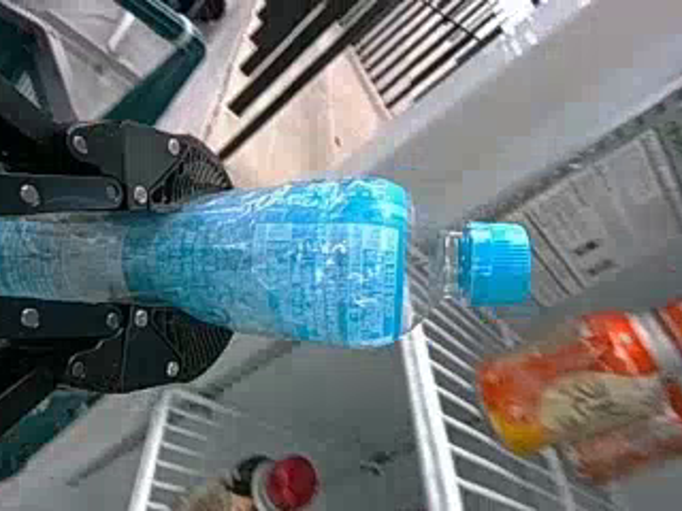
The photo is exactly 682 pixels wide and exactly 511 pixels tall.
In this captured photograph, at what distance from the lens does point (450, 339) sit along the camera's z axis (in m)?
0.312

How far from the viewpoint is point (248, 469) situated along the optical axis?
14.00 inches

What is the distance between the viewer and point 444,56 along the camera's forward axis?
3.513 metres

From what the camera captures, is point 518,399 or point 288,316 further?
point 518,399

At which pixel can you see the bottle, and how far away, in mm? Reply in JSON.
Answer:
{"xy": [280, 260], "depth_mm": 140}

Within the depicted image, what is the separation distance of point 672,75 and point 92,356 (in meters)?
0.341

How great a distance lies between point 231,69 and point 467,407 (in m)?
1.559

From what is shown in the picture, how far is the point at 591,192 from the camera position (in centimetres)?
33.2

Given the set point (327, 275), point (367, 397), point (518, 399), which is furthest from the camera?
point (367, 397)

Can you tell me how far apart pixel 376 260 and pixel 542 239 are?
275mm

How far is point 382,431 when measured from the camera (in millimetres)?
573

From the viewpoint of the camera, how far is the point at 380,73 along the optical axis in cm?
370.4

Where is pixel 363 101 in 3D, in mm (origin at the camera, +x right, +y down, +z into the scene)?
(146, -977, 2915)

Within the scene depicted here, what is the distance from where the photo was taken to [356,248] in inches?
5.33

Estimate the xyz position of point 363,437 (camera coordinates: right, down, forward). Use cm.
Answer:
(2.9, 23.0, 58.2)

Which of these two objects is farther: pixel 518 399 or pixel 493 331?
pixel 493 331

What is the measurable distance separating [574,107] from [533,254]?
130 millimetres

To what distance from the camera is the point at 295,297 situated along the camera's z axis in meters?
0.140
